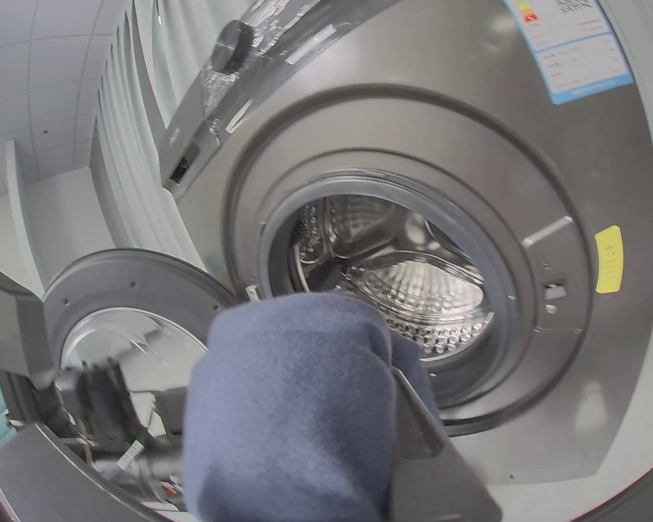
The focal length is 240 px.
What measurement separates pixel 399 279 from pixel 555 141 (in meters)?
0.477

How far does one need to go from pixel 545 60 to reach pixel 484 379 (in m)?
0.290

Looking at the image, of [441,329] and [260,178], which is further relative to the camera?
[441,329]

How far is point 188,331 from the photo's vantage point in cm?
33.7

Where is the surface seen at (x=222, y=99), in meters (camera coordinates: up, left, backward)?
(0.174, 0.121, -0.226)

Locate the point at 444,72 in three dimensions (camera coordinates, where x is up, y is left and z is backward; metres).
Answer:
(0.127, -0.076, -0.120)

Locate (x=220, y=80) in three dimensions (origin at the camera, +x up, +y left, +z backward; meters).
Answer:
(0.198, 0.128, -0.221)

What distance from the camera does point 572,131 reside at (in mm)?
90

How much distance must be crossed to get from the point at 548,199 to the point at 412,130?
11.3 centimetres

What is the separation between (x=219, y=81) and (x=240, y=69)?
0.044 meters

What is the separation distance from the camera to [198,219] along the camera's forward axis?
0.374 m

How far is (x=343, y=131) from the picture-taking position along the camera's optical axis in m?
0.189

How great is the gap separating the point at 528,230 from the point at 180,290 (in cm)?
41.3

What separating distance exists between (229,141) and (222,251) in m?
0.174

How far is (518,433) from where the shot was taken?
21.2 cm

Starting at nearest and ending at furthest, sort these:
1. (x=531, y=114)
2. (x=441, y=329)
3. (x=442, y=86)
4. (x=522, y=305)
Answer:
(x=531, y=114) < (x=442, y=86) < (x=522, y=305) < (x=441, y=329)

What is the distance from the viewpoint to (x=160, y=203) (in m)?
1.516

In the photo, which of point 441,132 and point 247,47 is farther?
point 247,47

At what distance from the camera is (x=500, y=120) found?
116mm

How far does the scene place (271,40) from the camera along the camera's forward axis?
165 millimetres

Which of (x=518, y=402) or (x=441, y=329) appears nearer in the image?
(x=518, y=402)

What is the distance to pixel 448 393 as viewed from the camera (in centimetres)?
24.9

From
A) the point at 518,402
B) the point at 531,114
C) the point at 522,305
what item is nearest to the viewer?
the point at 531,114
